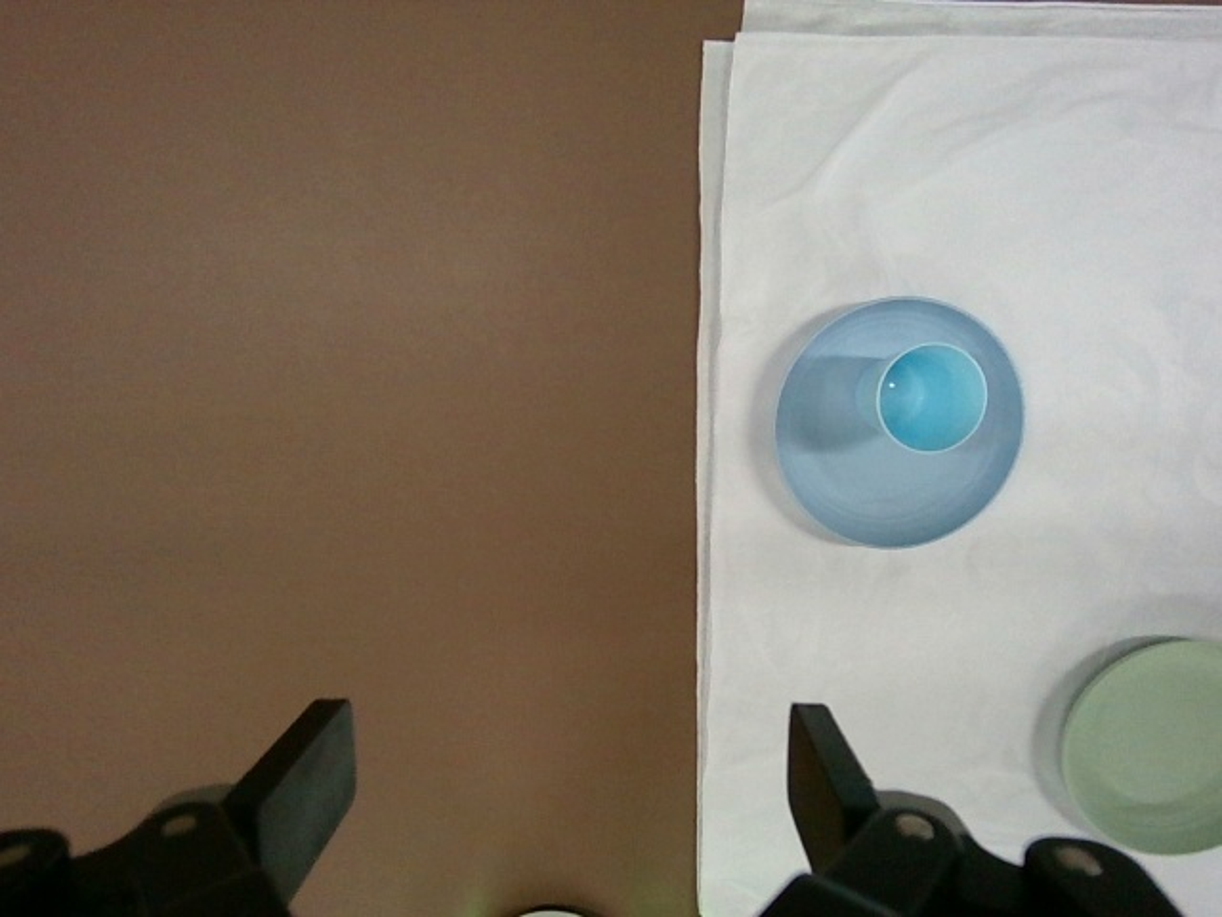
I'd like to know the distance between the blue plate at (x=884, y=495) and the cloth at (x=1024, y=176). Measure in m.
It's about 0.269 m.

Find the true width of the blue plate. Measure in m.
0.197 m, roughly.

Does the cup at (x=923, y=396) surpass 0.2 m in width?
nope

Can you tell how far the cup at (x=923, y=396) is from the camera, in m?
It's 0.573 m away.

